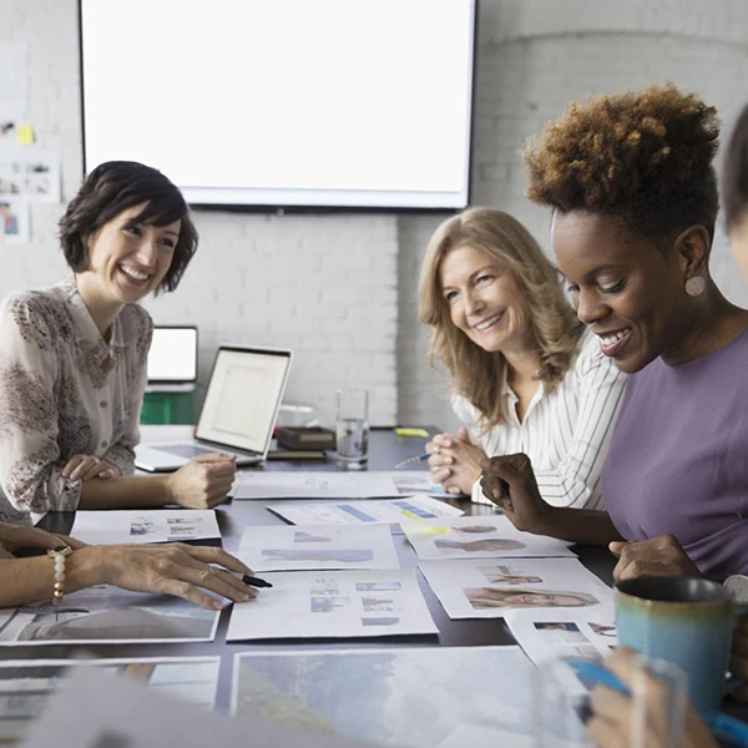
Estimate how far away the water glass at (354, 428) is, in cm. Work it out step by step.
Edge pixels: (352, 388), (352, 469)
Real size ~ 20.2 cm
Size in pixels = 469 - 388 = 81 px
Focal length ~ 940 px
Distance = focal length * real size / size in pixels = 940 * 20.2 / 81 = 234.4 cm
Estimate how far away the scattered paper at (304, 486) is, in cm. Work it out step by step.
Edge pixels: (232, 484), (395, 484)
Real size ~ 34.9 cm
Size in pixels = 395 - 232 = 163 px
Distance = focal length * real size / size in pixels = 940 * 34.9 / 163 = 201.3 cm
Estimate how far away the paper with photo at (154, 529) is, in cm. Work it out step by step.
Edge pixels: (71, 529), (219, 526)
Real size ~ 25.1 cm
Size in pixels = sqrt((219 - 71)**2 + (529 - 526)**2) = 148 px
Distance = focal length * real size / size in pixels = 940 * 25.1 / 148 = 159.4 cm
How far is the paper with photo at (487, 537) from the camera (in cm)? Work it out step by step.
Edge pixels: (412, 546), (572, 544)
Real size ~ 25.6 cm
Size in pixels = sqrt((572 - 412)**2 + (546 - 544)**2) = 160 px
Distance = focal length * real size / size in pixels = 940 * 25.6 / 160 = 150.4 cm
